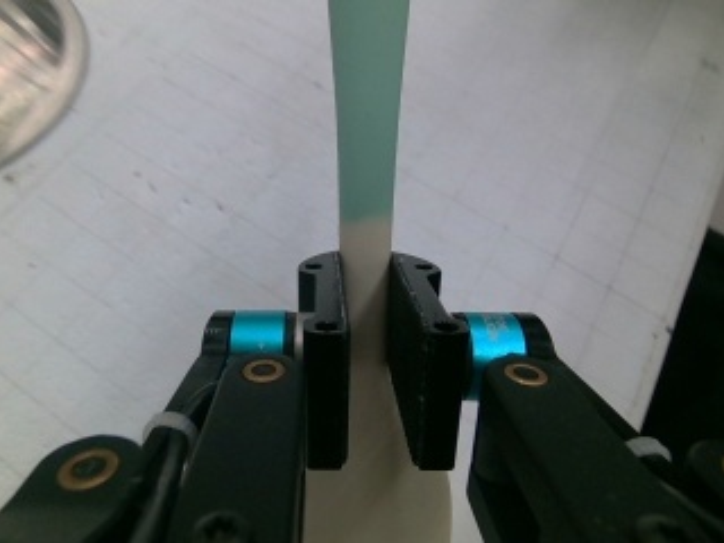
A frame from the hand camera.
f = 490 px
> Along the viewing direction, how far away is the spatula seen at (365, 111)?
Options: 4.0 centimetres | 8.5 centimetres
8.5 centimetres
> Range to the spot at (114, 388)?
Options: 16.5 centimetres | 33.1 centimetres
16.5 centimetres
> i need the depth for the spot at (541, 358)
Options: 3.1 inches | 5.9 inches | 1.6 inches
3.1 inches
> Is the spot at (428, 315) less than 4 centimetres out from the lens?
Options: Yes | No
No
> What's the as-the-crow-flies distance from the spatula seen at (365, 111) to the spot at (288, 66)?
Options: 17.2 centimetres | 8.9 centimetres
17.2 centimetres
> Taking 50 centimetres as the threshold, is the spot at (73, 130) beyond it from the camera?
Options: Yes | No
No
